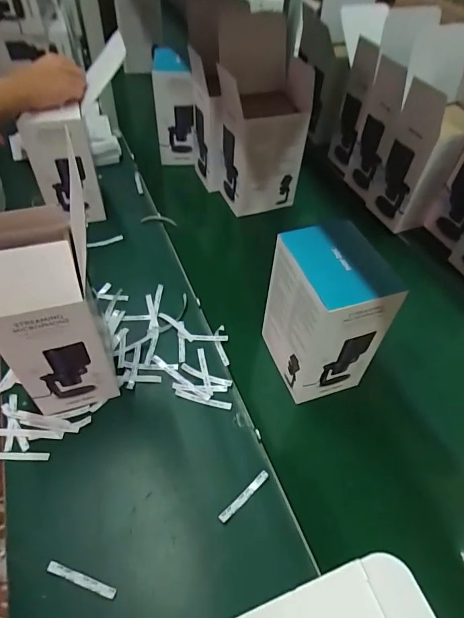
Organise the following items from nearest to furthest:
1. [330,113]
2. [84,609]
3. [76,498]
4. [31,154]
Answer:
[84,609] → [76,498] → [31,154] → [330,113]

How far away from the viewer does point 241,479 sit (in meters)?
0.56

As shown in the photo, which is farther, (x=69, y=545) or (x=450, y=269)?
(x=450, y=269)

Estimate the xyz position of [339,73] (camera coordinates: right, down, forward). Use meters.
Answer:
(0.256, -0.562, 0.964)

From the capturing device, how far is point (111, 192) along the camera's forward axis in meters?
1.01

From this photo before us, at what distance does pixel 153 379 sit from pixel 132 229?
1.400ft

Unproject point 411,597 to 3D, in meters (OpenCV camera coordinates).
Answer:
(0.102, 0.163, 0.228)

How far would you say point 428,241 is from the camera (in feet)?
3.02

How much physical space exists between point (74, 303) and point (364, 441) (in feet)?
3.15

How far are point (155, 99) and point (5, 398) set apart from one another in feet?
2.53

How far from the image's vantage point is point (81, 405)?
2.019 ft

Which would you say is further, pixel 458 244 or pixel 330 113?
pixel 330 113

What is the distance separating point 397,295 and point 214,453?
0.34 meters

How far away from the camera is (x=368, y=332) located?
54.2 cm

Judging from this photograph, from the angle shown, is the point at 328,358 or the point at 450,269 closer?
the point at 328,358

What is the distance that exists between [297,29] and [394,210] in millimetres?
675

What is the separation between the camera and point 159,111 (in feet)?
3.35

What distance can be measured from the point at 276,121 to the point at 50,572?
812 millimetres

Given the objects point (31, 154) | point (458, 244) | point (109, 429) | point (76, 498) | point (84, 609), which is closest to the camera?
point (84, 609)

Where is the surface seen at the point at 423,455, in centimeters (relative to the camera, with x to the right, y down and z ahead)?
(51.8, 39.6, 109.3)

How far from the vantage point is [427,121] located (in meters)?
0.76

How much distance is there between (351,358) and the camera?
1.929 feet

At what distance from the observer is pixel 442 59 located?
0.80 metres
